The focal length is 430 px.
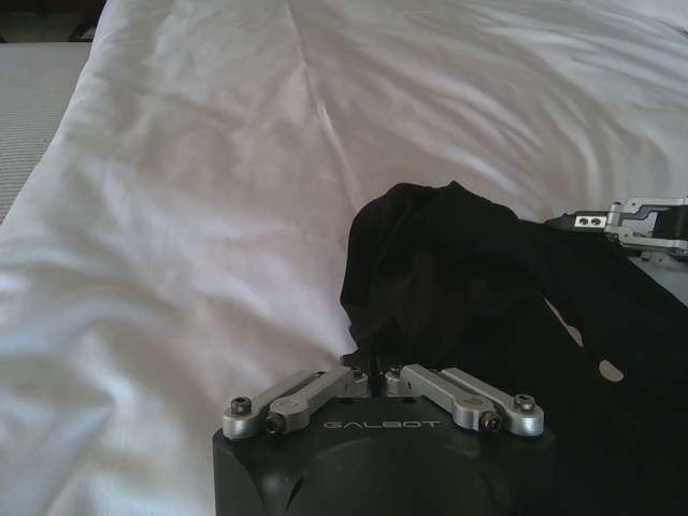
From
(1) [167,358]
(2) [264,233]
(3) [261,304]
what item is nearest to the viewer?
(1) [167,358]

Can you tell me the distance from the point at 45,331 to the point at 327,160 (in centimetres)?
25.4

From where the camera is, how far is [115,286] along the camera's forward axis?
293 millimetres

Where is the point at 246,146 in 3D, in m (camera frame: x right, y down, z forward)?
(-0.097, -0.115, 0.415)

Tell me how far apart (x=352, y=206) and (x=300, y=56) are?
32.8 cm

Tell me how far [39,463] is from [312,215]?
0.226m

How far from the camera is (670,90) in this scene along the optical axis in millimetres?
569

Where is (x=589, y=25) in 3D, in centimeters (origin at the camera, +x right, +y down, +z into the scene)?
(43.4, -42.6, 74.8)

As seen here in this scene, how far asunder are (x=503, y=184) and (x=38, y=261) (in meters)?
0.390

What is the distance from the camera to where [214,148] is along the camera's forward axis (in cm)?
41.2

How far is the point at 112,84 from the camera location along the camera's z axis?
1.725 ft

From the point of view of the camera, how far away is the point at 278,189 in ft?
1.179

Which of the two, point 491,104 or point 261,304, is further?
point 491,104

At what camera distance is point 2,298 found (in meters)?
0.278

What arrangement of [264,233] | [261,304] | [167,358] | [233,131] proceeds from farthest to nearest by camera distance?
1. [233,131]
2. [264,233]
3. [261,304]
4. [167,358]

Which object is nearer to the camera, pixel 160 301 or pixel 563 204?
pixel 160 301

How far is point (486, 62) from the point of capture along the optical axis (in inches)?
24.31

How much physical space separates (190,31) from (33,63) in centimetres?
55.1

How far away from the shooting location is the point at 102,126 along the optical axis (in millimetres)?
442

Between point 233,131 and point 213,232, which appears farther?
point 233,131

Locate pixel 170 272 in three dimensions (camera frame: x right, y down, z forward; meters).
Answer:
(-0.128, 0.006, 0.308)

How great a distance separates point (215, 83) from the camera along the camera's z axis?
53.0 centimetres

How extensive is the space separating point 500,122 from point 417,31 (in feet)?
1.024
